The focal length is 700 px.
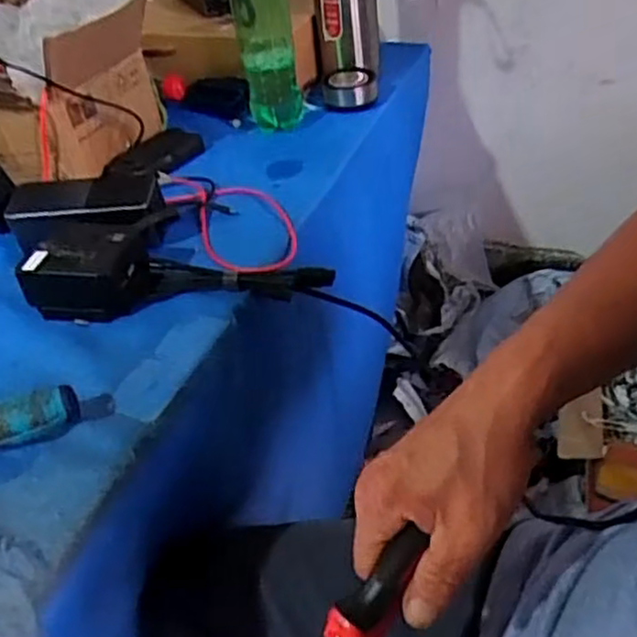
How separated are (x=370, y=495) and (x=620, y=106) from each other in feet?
2.81

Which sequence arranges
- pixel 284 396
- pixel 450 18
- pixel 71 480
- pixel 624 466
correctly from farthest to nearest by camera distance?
1. pixel 450 18
2. pixel 624 466
3. pixel 284 396
4. pixel 71 480

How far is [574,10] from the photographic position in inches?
36.26

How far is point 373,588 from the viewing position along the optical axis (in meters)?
0.33

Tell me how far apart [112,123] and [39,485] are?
1.441 feet

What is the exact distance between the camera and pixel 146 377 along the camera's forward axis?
1.732 feet

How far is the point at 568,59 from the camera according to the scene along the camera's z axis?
0.96 m

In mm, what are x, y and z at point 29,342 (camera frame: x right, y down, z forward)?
(-225, 20, 581)

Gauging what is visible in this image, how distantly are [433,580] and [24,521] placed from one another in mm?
260

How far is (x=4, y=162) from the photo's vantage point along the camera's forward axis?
2.504 ft

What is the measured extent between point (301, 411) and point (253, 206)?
0.682ft

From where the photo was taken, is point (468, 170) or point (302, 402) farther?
point (468, 170)

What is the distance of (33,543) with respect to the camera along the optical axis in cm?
43.3

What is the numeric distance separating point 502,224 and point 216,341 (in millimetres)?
684

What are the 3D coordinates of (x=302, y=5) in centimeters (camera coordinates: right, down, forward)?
(-1.8, -44.5, 101.4)

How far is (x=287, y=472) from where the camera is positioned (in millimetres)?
700

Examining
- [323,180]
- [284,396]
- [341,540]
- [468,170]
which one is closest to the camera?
[341,540]

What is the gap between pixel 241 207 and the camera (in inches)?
27.65

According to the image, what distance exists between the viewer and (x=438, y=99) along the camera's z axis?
104.8 centimetres

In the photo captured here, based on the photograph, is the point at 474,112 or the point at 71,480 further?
the point at 474,112

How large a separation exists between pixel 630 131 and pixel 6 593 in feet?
3.13

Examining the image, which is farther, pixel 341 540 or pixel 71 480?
pixel 341 540

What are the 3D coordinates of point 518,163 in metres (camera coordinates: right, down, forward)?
(0.311, -0.238, 1.054)
